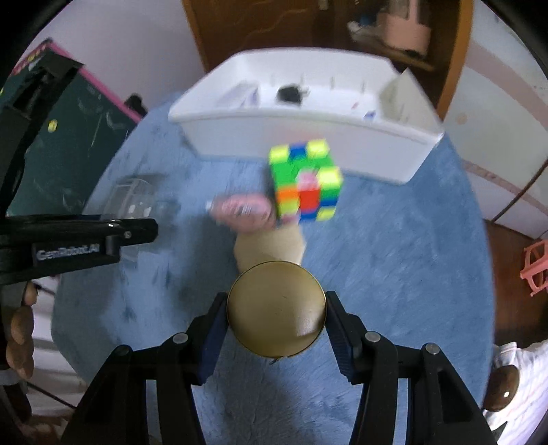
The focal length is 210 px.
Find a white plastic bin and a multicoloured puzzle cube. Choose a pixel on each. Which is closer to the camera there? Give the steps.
White plastic bin: at (351, 87), depth ≈ 29.8 cm
Multicoloured puzzle cube: at (305, 173), depth ≈ 16.5 cm
Compare the depths: 16.5 < 29.8
Closer: multicoloured puzzle cube
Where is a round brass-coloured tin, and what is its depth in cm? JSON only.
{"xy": [276, 302], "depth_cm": 9.9}
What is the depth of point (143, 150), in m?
0.309
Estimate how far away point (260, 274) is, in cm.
10.7
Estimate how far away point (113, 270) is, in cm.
21.1
